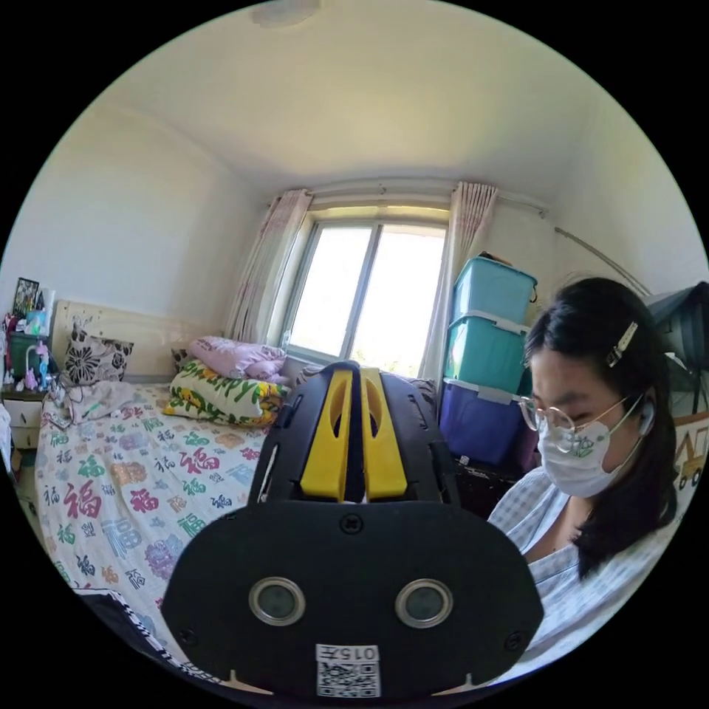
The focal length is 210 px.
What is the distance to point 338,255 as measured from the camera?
207.8cm

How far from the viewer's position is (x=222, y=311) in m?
2.155

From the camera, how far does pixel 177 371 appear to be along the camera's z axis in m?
1.624

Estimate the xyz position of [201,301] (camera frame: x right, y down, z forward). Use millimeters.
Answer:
(-1775, -678, 1871)

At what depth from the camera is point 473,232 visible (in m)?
1.266

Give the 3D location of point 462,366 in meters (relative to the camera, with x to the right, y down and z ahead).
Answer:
(0.478, 0.021, 0.888)

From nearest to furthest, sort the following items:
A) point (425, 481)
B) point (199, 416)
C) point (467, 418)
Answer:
point (425, 481) → point (467, 418) → point (199, 416)

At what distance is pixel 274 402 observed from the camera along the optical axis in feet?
4.966

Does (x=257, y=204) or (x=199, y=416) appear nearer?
(x=199, y=416)

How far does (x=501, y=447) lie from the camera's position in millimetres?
815

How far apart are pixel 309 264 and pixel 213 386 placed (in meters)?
1.630

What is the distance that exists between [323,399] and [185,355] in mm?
2321

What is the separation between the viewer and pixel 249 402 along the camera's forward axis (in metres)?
1.315

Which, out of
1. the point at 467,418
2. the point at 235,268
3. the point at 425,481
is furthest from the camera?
the point at 235,268

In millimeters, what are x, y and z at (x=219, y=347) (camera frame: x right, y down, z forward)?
(-1162, -122, 1497)

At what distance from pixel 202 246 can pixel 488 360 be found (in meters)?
2.763

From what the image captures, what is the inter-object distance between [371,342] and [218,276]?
1942 mm

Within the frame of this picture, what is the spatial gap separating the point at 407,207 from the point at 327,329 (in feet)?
4.873

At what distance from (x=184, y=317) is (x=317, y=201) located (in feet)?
6.589

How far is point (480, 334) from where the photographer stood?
84.9 centimetres

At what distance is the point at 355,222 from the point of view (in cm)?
200.6

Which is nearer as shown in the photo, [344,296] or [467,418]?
[467,418]

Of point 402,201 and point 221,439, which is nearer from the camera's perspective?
point 221,439
